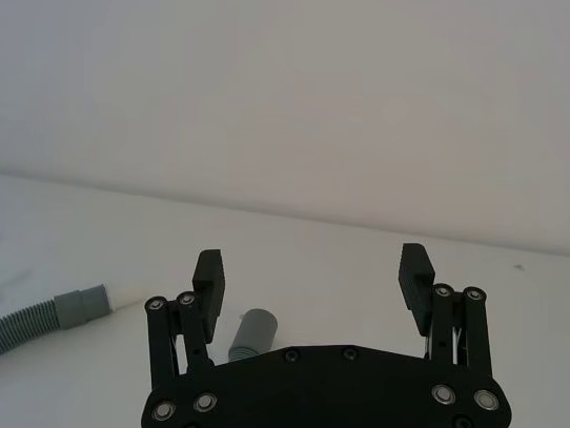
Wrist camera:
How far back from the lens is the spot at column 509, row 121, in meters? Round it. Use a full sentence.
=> In camera coordinates, the spot at column 509, row 121 has a depth of 0.38 m.
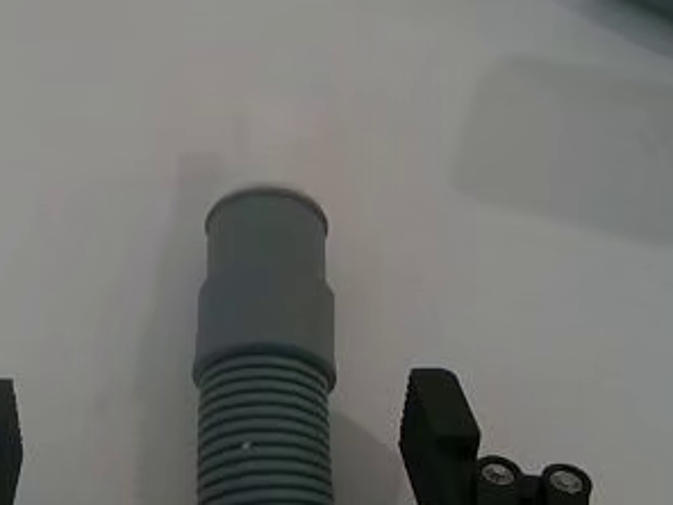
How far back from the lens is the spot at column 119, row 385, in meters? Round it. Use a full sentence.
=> In camera coordinates, the spot at column 119, row 385 has a depth of 0.18 m.
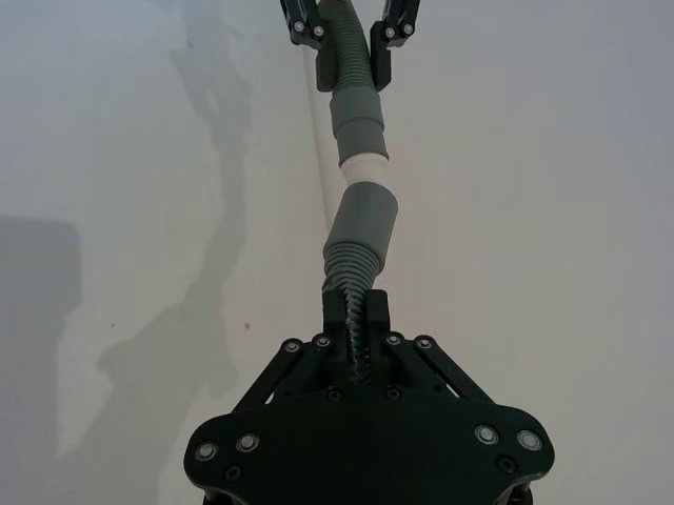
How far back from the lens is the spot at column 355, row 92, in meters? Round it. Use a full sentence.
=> In camera coordinates, the spot at column 355, row 92 has a depth of 0.22 m.
